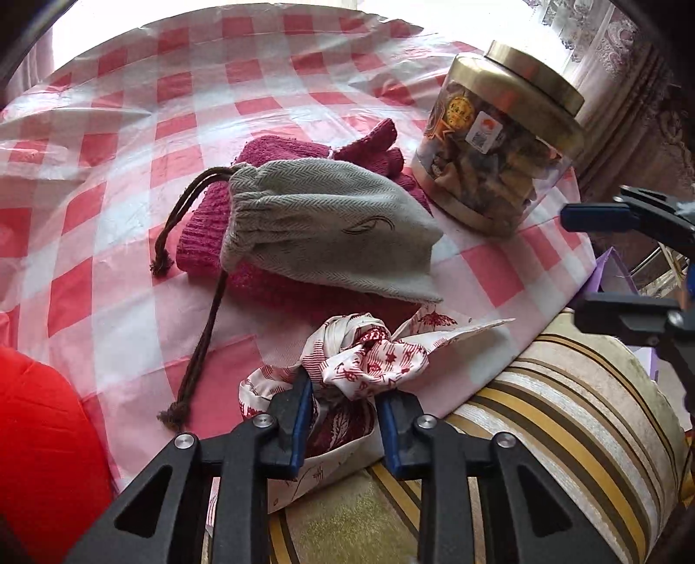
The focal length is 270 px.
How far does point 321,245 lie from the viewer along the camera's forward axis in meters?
0.129

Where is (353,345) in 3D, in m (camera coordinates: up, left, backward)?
(-0.018, -0.004, -0.105)

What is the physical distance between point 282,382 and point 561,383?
172mm

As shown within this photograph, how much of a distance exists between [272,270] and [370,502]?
122 millimetres

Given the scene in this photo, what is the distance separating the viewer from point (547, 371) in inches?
5.56

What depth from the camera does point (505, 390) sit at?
146 mm

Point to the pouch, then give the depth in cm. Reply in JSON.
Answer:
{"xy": [330, 230], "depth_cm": 12.5}

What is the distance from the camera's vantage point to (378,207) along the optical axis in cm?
13.0

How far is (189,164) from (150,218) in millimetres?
74

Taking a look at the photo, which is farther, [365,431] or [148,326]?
[148,326]

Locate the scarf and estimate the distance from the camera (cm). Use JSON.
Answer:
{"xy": [365, 360], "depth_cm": 9.9}

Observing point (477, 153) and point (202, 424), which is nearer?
point (202, 424)

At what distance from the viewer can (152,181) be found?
186 mm

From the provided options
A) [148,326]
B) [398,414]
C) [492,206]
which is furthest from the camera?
[492,206]

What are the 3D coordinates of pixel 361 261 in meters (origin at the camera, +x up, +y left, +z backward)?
(0.020, -0.010, -0.139)

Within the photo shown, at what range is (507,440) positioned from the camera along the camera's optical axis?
6.2 cm

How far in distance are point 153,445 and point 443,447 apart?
5.53 inches

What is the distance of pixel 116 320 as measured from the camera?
0.416 feet

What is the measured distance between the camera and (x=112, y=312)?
5.06 inches
